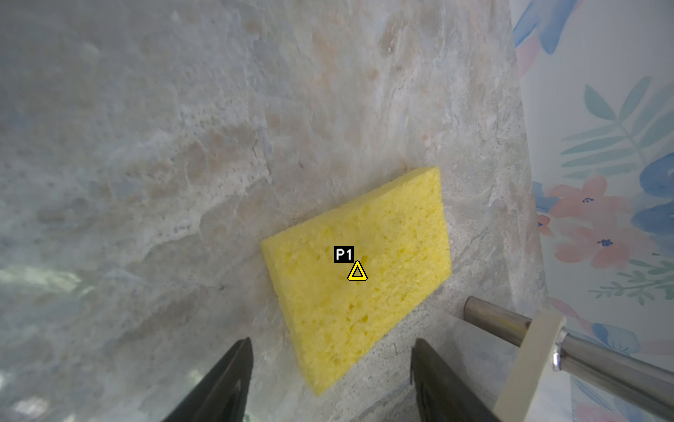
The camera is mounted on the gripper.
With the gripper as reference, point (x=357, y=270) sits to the right.
